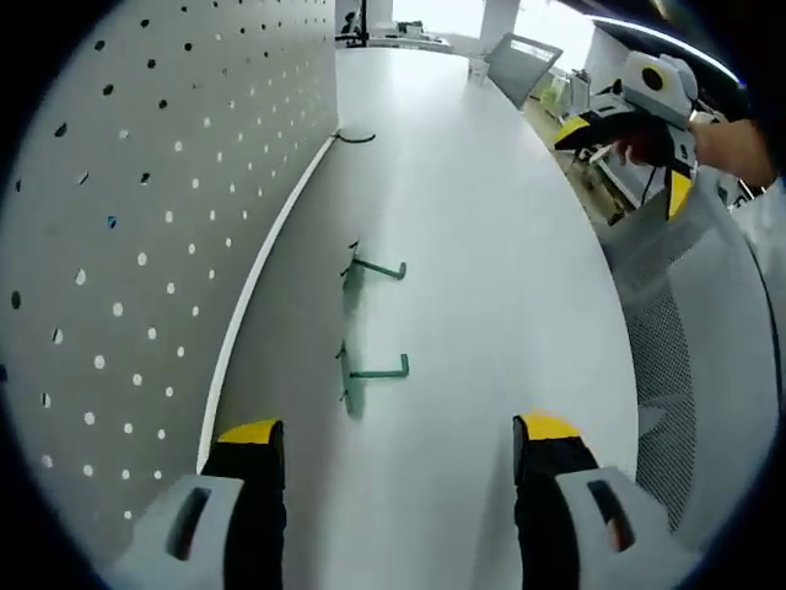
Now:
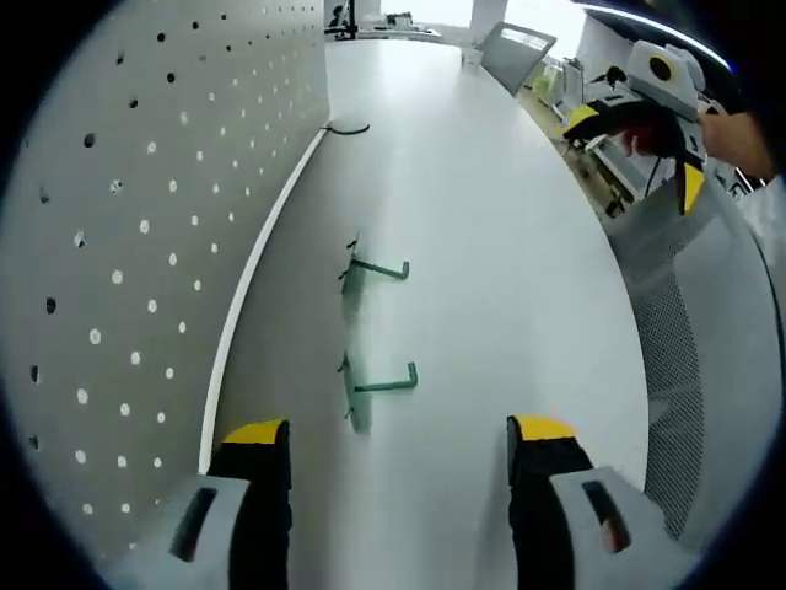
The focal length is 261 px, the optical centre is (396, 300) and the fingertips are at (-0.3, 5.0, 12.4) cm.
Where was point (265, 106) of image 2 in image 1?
[279, 114]
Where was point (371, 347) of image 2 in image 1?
[367, 340]
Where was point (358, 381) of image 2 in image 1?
[353, 368]
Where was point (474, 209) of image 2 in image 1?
[472, 216]
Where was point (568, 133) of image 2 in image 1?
[559, 144]
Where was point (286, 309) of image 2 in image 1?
[291, 301]
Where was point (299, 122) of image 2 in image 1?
[309, 129]
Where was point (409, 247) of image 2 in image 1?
[409, 250]
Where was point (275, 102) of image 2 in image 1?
[288, 111]
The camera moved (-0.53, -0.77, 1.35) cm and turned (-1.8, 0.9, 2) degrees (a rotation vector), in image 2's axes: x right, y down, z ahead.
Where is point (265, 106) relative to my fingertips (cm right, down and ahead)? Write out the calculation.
Match in image 1: (279, 114)
Lens distortion: too large to triangulate
Depth ~ 13.8 cm
Right of the camera ~ -9.9 cm
Down from the camera ~ -14.7 cm
Offset = (right, down, depth) - fingertips = (-9.9, -14.7, 13.8) - (-0.3, 5.0, 12.4) = (-9.6, -19.7, 1.4) cm
Would the fingertips close on that exact spot? no
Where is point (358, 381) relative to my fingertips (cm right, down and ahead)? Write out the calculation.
Match in image 1: (353, 368)
Lens distortion: small
Corrected for the turn = (353, 368) rotated by (1.8, -0.9, -2) degrees = (351, 361)
Disparity in y = 361 - 381 = -20 px
Pixels from centre = 361 - 300 = 61 px
Depth = (focal length * move down - pixels from centre * move ahead) / disparity = (261 * (-0.77) - 61 * 1.35) / (-20) = (-200.97 - 82.35) / (-20) = -283.32 / (-20) = 14.2 cm
Right of the camera ~ -2.1 cm
Down from the camera ~ 4.6 cm
Offset = (right, down, depth) - fingertips = (-2.1, 4.6, 14.2) - (-0.3, 5.0, 12.4) = (-1.8, -0.4, 1.8) cm
Would the fingertips close on that exact spot? no
